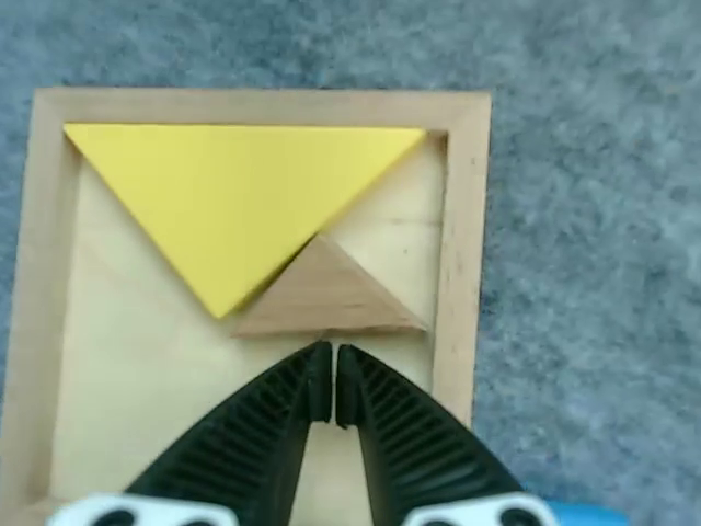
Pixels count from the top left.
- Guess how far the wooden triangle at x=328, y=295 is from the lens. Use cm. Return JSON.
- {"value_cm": 12.2}
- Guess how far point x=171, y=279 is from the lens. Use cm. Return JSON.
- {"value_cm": 13.2}
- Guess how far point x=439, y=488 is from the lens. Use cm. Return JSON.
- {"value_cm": 8.0}
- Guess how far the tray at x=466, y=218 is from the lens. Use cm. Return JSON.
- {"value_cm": 11.6}
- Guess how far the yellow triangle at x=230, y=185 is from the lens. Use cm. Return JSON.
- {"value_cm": 12.3}
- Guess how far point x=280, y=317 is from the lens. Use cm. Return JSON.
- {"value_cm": 12.4}
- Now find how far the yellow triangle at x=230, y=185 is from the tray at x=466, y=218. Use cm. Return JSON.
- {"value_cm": 5.8}
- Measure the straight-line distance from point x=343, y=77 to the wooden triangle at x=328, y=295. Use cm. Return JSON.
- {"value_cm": 5.7}
